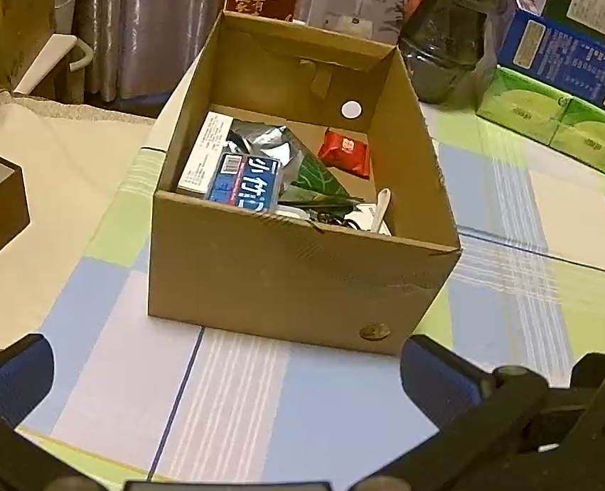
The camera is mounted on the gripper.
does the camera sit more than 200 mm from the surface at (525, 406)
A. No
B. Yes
A. No
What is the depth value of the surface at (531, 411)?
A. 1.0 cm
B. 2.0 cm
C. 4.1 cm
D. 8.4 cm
D. 8.4 cm
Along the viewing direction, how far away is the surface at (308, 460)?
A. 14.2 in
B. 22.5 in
A. 14.2 in
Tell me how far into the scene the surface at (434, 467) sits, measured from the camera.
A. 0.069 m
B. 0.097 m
A. 0.069 m
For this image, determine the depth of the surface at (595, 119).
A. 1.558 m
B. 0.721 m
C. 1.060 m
B. 0.721 m
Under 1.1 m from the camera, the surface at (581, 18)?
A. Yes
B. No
A. Yes
